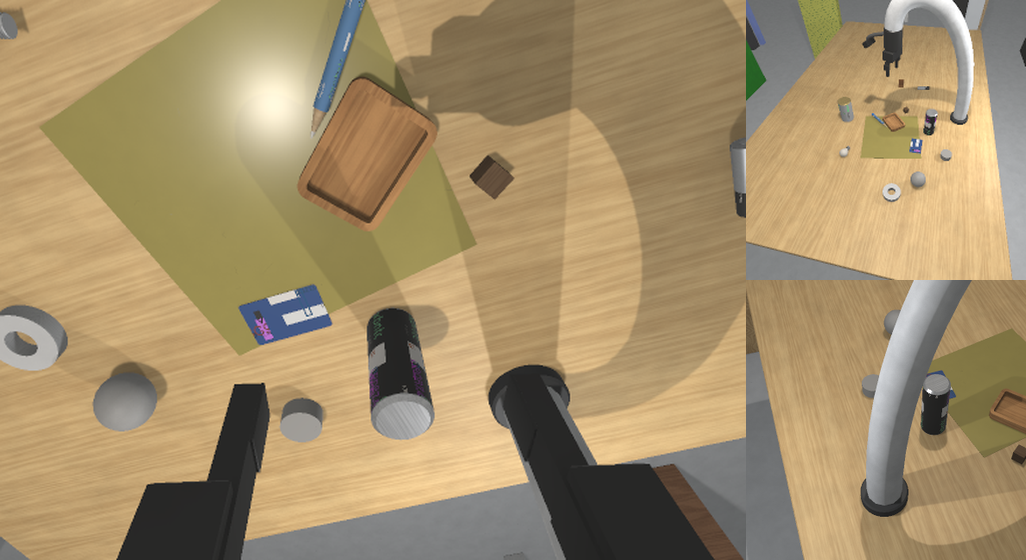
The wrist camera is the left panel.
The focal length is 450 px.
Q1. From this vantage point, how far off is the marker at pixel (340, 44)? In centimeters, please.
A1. roughly 33.9 cm

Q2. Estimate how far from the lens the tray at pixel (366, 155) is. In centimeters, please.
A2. roughly 39.0 cm

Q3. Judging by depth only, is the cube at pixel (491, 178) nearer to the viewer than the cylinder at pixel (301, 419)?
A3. yep

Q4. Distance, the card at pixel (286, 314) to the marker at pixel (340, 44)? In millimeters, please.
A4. roughly 258 mm

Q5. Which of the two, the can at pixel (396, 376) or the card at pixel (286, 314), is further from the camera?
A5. the card

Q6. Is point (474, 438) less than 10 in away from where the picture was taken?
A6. nope

